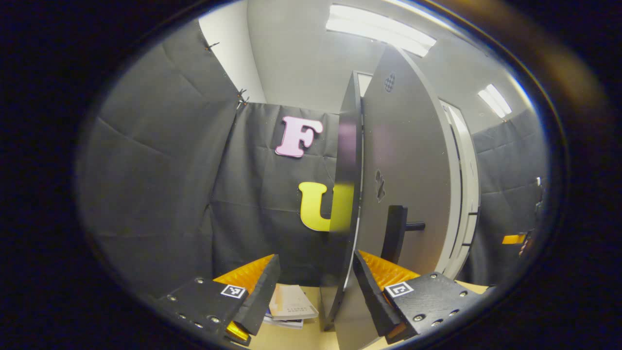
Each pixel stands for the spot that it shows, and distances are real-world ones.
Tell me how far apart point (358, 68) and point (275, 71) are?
4.598ft

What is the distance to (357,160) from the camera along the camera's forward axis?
1.289 feet

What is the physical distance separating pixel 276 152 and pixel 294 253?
753 mm

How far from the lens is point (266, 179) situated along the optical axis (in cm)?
96.3

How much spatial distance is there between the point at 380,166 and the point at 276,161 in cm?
80.4

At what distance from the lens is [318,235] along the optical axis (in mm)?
911

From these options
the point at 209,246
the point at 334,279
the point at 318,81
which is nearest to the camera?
the point at 334,279

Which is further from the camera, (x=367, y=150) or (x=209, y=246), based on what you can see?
(x=209, y=246)

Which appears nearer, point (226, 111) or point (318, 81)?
point (226, 111)

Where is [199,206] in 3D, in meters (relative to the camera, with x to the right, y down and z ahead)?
(-0.613, 0.185, 0.679)

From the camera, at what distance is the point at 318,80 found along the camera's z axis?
86.77 inches

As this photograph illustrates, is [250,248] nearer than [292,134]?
Yes

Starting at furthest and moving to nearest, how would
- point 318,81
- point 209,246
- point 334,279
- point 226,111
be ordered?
point 318,81
point 226,111
point 209,246
point 334,279

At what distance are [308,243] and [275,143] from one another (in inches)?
31.23

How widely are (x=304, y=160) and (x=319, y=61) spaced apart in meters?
2.085

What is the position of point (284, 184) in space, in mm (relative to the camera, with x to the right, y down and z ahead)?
(-175, 57, 977)

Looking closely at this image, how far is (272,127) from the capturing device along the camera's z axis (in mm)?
1088

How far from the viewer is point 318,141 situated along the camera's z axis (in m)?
1.111

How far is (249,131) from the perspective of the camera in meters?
1.034

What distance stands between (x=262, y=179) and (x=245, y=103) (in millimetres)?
789

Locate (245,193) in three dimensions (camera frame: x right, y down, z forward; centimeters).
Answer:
(-40.9, 11.7, 89.9)

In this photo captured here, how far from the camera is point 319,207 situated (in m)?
0.970

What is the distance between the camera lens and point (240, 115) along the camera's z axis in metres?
1.055
